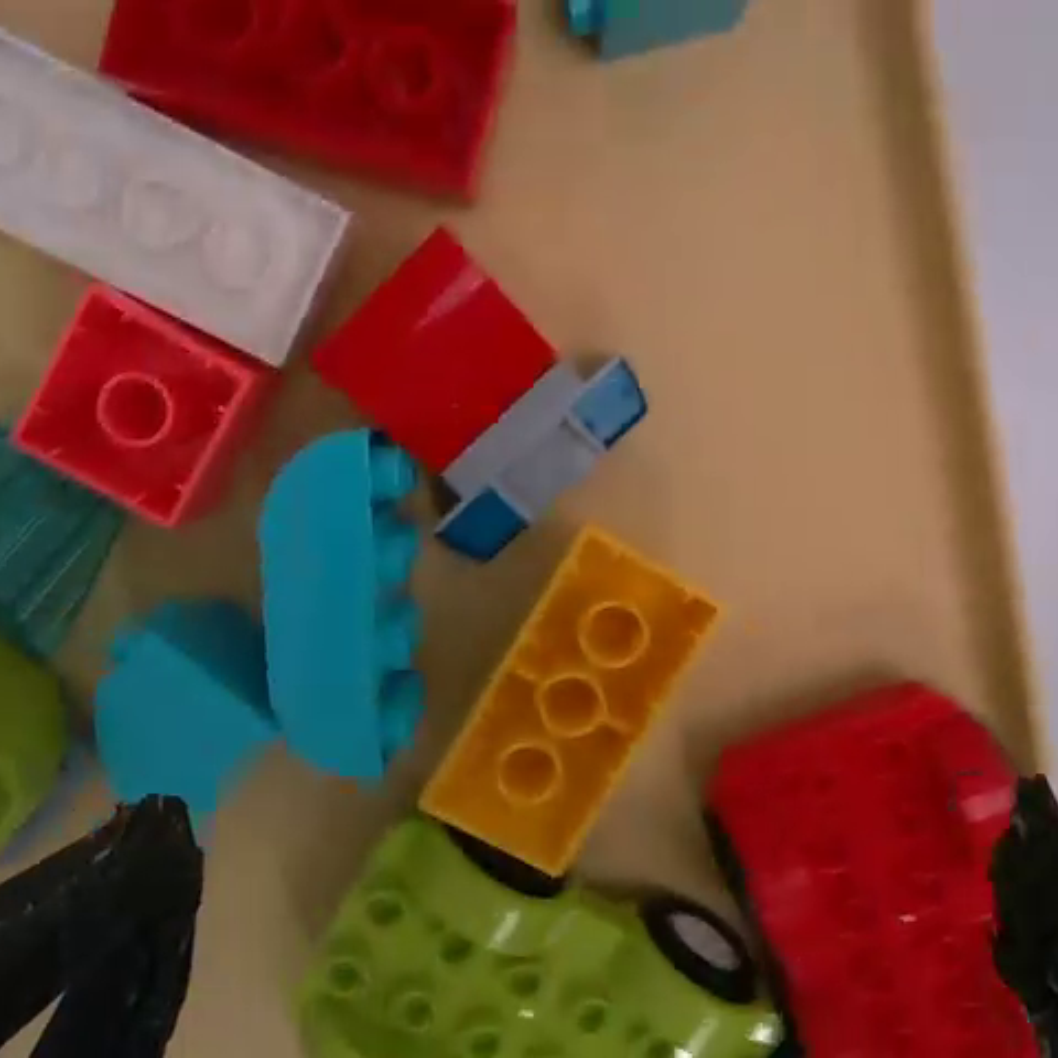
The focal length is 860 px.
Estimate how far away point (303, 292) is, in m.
0.158
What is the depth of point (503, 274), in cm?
17.4
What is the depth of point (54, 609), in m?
0.163
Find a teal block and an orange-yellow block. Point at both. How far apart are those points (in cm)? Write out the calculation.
Teal block: at (336, 538), depth ≈ 14.8 cm
Orange-yellow block: at (605, 644), depth ≈ 16.5 cm
Gap in the image plane ≈ 5.1 cm
Depth gap = 16.5 − 14.8 = 1.7 cm
Total distance = √(gap in the image plane² + depth gap²) = √(5.1² + 1.7²) = 5.4 cm
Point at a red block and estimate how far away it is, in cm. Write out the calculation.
Pixel: (144, 408)
Edge pixels: (101, 492), (189, 326)
Size in the image = √((189 − 101)² + (492 − 326)²) = 188 px
Physical size ≈ 3.3 cm
Distance = focal length × physical size ÷ size in the image = 860 × 3.3 ÷ 188 = 15.1 cm
